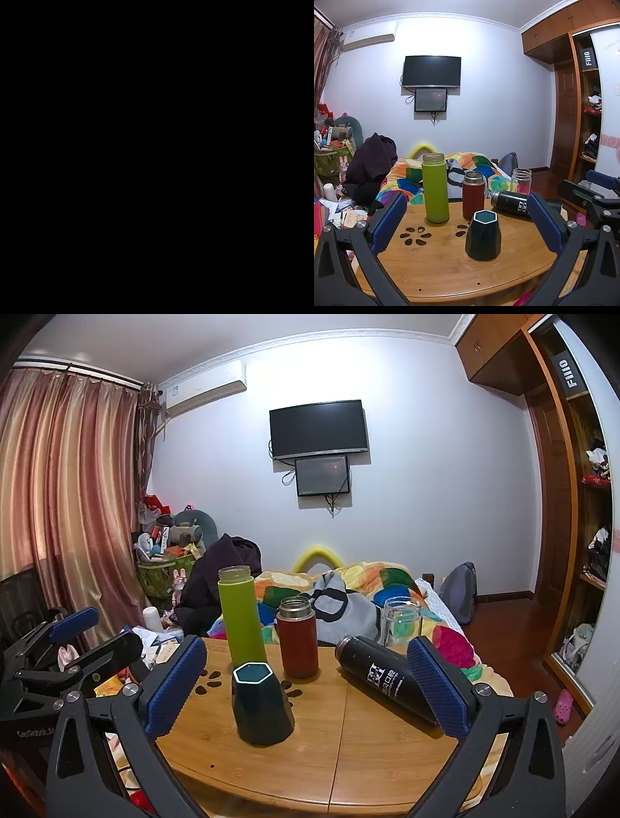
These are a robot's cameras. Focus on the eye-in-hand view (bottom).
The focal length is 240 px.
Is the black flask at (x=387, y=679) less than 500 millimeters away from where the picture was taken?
Yep.
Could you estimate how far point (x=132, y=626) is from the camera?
Roughly 158.5 centimeters.
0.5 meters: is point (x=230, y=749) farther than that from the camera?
Nope.
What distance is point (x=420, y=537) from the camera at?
It's roughly 174.3 centimeters from the lens.
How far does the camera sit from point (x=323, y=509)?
Point (x=323, y=509) sits about 183.9 centimeters away.
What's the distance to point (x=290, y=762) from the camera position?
That's 20.3 centimeters.
